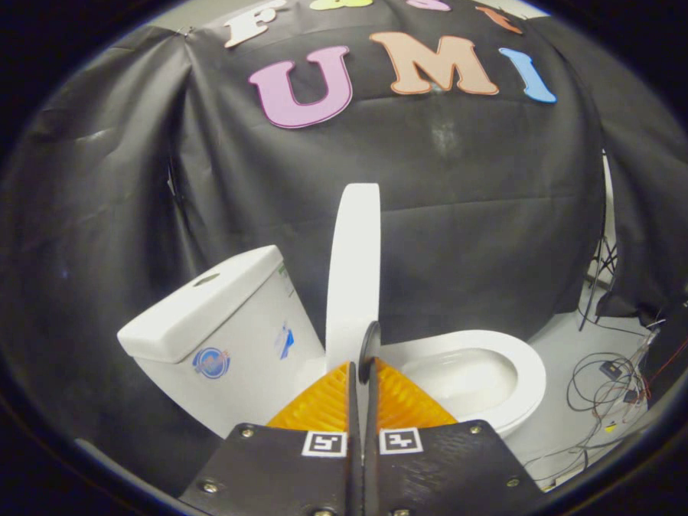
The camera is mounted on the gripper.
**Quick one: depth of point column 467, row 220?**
0.67 meters

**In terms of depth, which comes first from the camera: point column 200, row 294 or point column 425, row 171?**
Point column 200, row 294

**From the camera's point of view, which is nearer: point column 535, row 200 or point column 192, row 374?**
Point column 192, row 374

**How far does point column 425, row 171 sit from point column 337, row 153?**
0.26 meters

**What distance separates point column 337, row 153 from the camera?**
0.66 meters

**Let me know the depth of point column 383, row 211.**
0.70 meters

